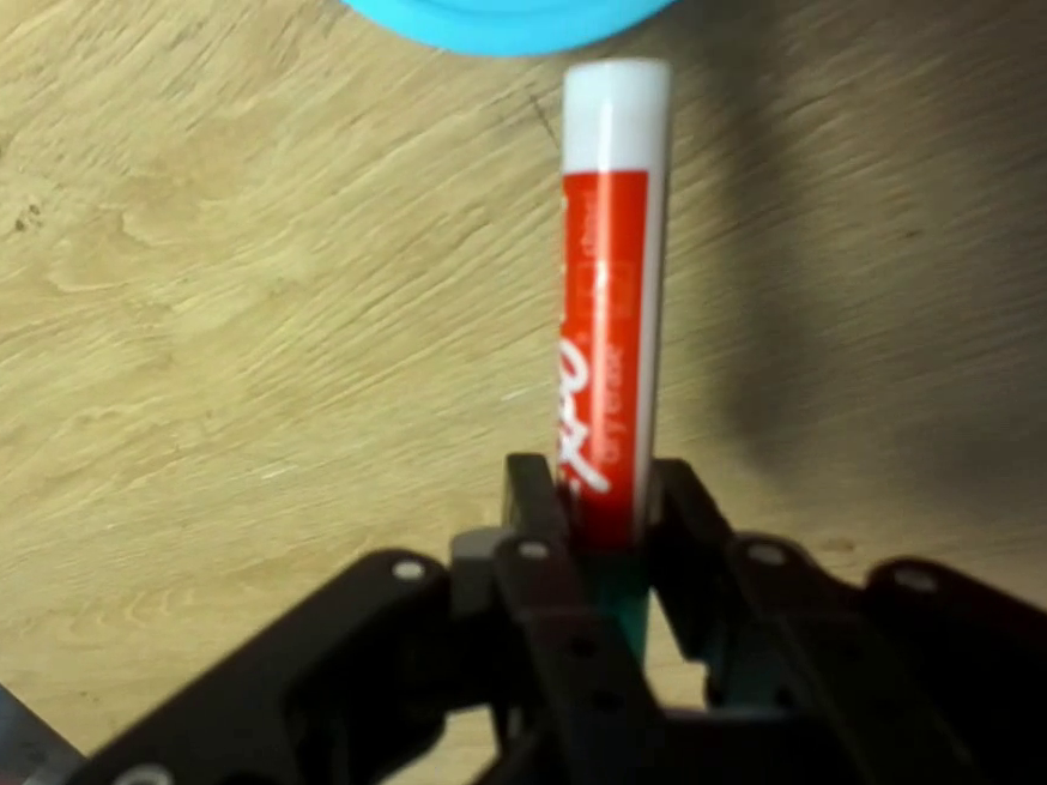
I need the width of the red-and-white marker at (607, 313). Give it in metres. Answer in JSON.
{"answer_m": 0.015}
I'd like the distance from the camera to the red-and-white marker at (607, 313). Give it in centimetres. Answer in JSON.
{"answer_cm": 14.2}
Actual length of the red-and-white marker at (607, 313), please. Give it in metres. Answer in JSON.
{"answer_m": 0.079}
